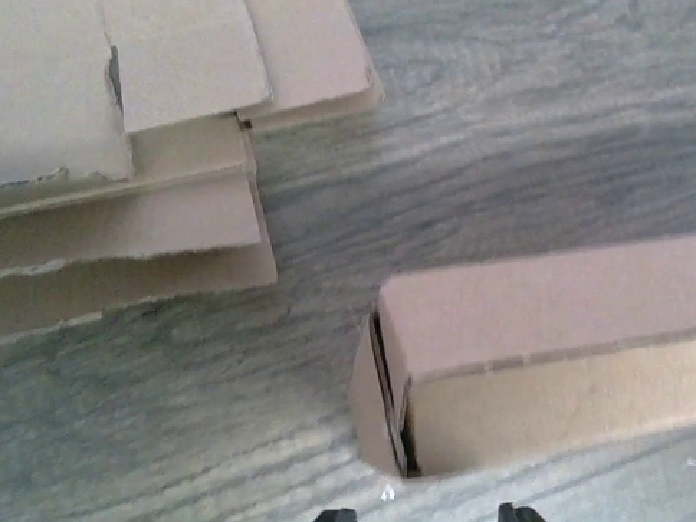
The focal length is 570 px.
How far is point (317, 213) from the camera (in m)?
0.24
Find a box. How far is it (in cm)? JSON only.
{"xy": [495, 363], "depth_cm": 8.2}
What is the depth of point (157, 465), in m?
0.21
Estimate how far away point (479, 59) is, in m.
0.27
